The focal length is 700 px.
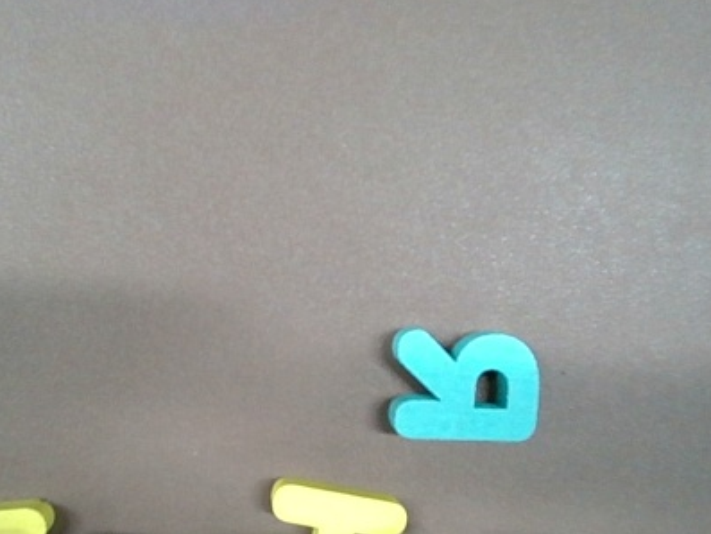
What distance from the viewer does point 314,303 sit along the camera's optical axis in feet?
0.531

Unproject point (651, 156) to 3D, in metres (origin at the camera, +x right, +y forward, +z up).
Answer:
(0.071, 0.175, 0.026)

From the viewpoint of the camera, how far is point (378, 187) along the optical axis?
6.48 inches

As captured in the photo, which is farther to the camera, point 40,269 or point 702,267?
point 702,267

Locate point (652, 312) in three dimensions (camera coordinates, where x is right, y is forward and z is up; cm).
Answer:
(7.2, 17.5, -1.2)

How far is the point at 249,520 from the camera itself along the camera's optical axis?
15.9cm

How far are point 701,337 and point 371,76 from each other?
0.103 meters

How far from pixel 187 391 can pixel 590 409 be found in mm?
98

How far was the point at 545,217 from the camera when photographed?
0.561 ft

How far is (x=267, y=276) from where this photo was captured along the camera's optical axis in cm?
16.0

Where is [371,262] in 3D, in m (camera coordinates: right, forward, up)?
(0.003, 0.164, 0.001)

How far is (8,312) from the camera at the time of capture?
15.1cm

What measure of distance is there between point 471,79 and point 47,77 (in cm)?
9.7

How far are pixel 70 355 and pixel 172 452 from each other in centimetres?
3.2

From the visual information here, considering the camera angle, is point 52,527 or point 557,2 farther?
point 557,2

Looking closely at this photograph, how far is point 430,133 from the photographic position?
0.167 meters

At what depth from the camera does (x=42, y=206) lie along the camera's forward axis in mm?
152

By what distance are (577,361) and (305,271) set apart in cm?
7.0

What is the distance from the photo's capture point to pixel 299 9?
0.533 ft
